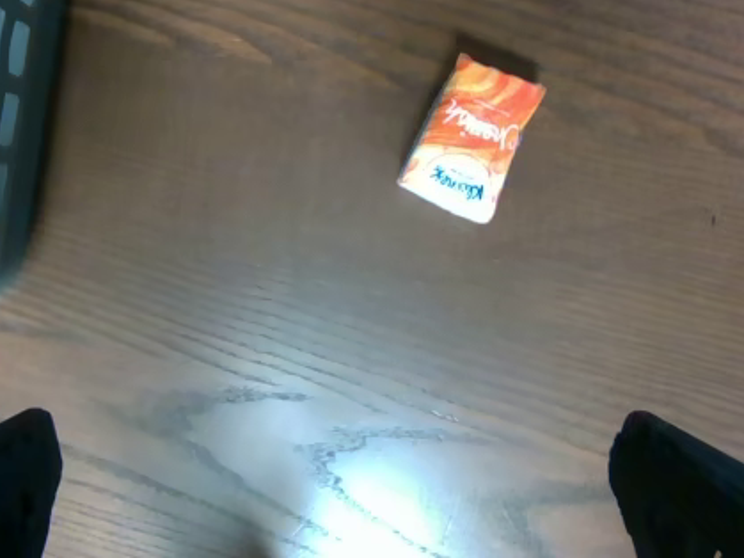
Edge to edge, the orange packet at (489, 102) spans 46 millimetres.
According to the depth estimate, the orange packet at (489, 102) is 284 millimetres from the camera.
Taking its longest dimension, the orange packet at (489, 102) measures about 72 millimetres.
